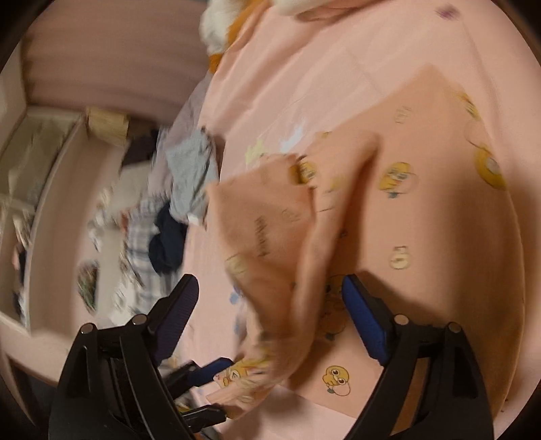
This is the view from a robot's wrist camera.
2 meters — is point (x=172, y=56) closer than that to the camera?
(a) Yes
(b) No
a
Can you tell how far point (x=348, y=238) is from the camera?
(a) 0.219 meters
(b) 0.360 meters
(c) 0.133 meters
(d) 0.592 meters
c
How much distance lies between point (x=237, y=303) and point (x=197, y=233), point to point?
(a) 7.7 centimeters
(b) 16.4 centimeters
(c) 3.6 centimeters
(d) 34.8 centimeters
d
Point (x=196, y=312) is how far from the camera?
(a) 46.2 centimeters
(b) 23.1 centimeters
a
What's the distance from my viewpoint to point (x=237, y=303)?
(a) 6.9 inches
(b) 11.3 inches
b
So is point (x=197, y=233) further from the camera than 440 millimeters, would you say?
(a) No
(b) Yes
b
